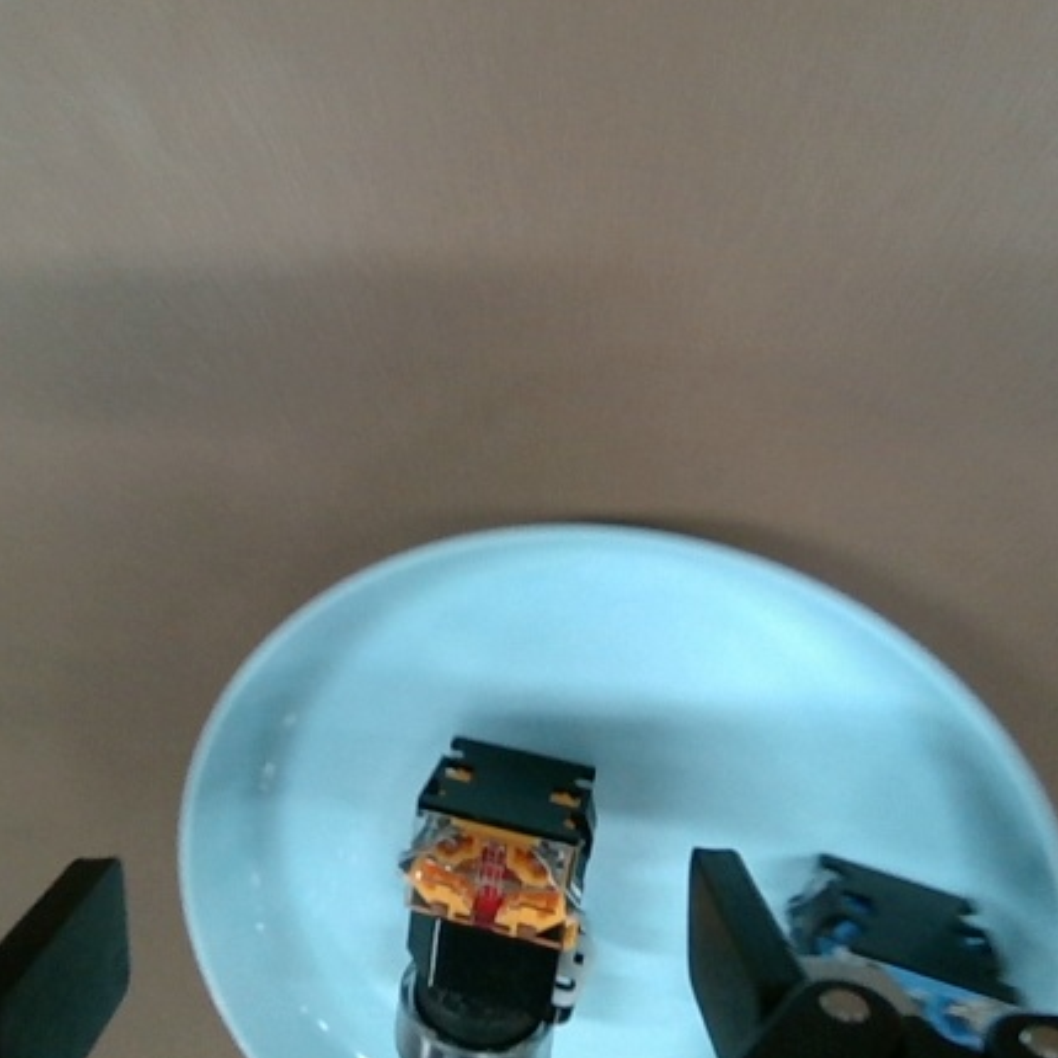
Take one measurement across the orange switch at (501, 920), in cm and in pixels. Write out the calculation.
True span ≈ 3.4 cm
Opposite edges: (410, 913), (579, 927)
Span in pixels = √((579 − 410)² + (927 − 913)²) = 170 px
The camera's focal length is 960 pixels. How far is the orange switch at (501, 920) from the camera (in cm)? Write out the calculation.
Distance = focal length × true span / span in pixels = 960 × 3.4 / 170 = 19.2 cm
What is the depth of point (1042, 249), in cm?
16.2
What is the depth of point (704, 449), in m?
0.184
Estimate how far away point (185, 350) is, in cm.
20.3
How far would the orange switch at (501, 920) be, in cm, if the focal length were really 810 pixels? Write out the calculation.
Distance = focal length × true span / span in pixels = 810 × 3.4 / 170 = 16.2 cm
